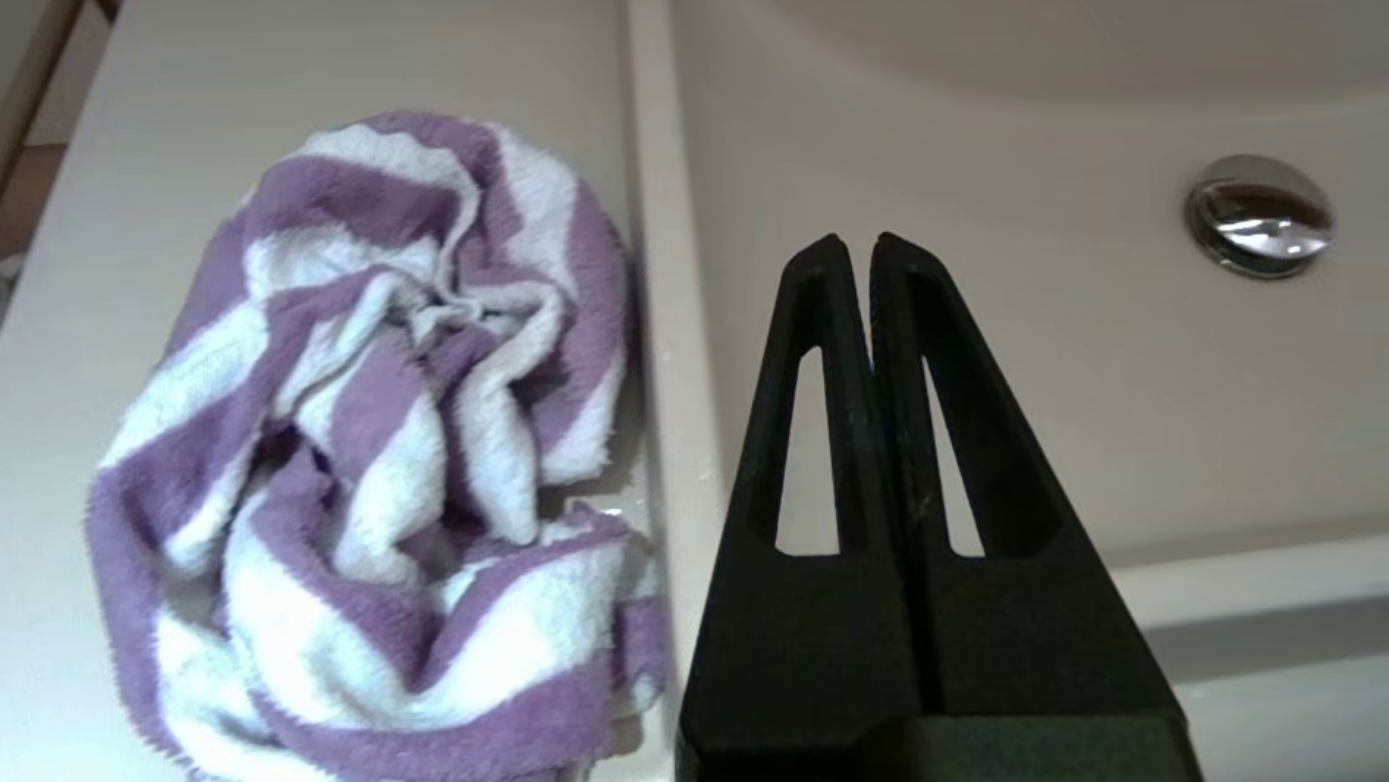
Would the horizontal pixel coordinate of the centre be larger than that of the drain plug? no
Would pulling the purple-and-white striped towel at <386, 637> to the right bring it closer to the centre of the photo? yes
